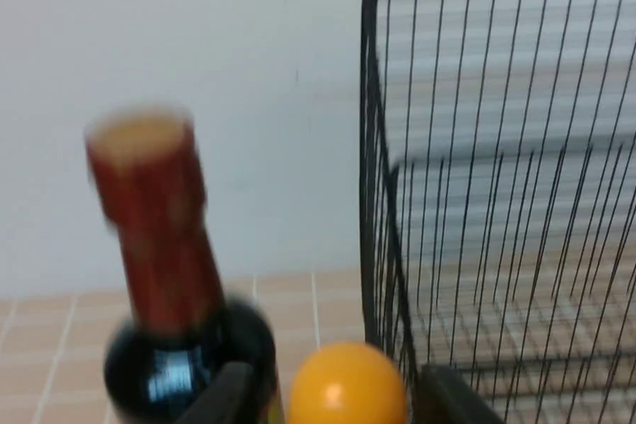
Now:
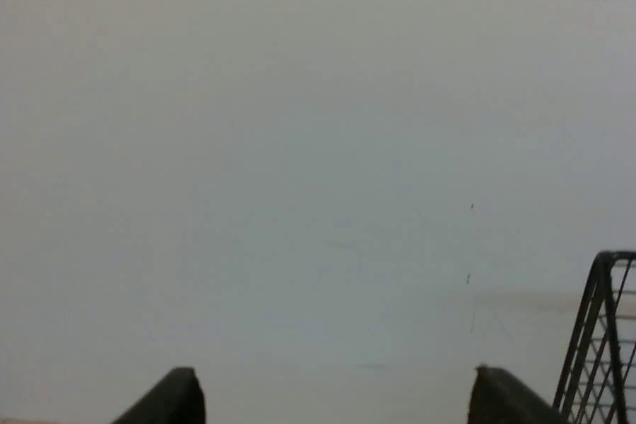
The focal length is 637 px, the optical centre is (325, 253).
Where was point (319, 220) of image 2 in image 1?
[150, 32]
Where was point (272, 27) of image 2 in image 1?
out of view
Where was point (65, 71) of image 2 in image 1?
out of view
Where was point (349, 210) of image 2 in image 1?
[176, 18]
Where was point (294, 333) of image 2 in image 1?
hidden
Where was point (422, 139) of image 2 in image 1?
out of view
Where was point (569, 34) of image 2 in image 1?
out of view
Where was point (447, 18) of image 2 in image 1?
out of view
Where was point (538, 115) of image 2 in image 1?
out of view
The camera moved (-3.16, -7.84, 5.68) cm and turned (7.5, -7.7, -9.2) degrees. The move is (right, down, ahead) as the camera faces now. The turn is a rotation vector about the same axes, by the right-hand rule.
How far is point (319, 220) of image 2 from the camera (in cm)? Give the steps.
In image 1: (150, 32)
Lens distortion: small
Without the rotation = (150, 32) rotated by (-7.5, 7.7, 9.2) degrees = (272, 109)
Parallax in y = 109 − 220 = -111 px
Pixels from centre = 109 − 253 = -144 px
Depth = (focal length × move down − pixels from centre × move ahead) / parallax = (637 × (-7.84) − (-144) × 5.68) / (-111) = (-4994.08 − (-817.92)) / (-111) = -4176.16 / (-111) = 37.6 cm
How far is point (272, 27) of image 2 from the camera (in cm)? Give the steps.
In image 1: out of view, so can't triangulate
Depth ≈ 33.2 cm
